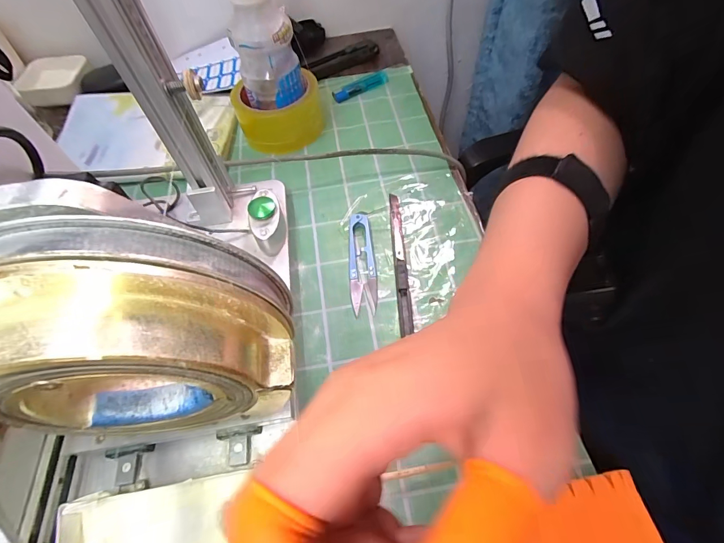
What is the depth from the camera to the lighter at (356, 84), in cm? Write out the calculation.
Opposite edges: (333, 97), (387, 74)
Actual span parallel to the image plane ≈ 7.6 cm
Span in pixels = √((387 − 333)² + (97 − 74)²) = 59 px
Focal length ≈ 370 px
Distance = focal length × actual span / span in pixels = 370 × 7.6 / 59 = 47.7 cm
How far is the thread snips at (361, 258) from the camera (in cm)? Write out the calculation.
Opposite edges: (365, 213), (372, 315)
Actual span parallel to the image plane ≈ 9.3 cm
Span in pixels = √((372 − 365)² + (315 − 213)²) = 102 px
Distance = focal length × actual span / span in pixels = 370 × 9.3 / 102 = 33.7 cm
